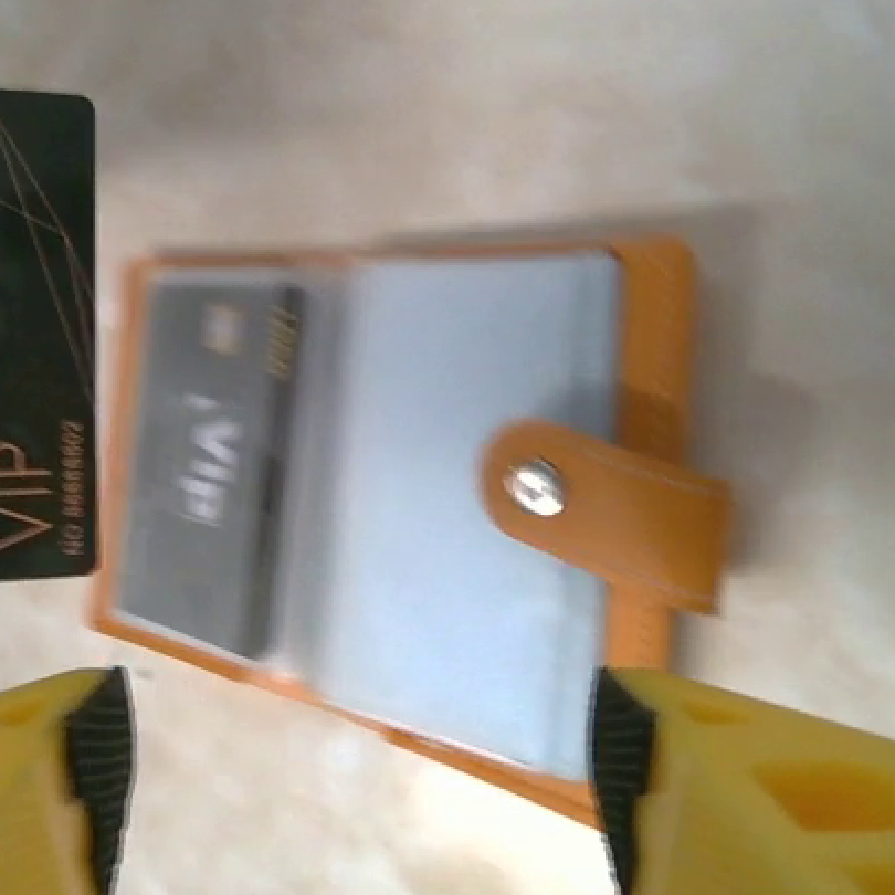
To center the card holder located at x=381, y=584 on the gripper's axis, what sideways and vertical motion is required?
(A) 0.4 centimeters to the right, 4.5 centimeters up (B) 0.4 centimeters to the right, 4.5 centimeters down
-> (B) 0.4 centimeters to the right, 4.5 centimeters down
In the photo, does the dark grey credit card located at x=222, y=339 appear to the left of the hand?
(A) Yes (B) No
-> (A) Yes
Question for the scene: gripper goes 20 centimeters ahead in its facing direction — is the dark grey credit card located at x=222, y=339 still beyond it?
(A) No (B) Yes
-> (A) No
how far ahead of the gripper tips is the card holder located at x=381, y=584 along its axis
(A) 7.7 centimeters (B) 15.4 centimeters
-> (A) 7.7 centimeters
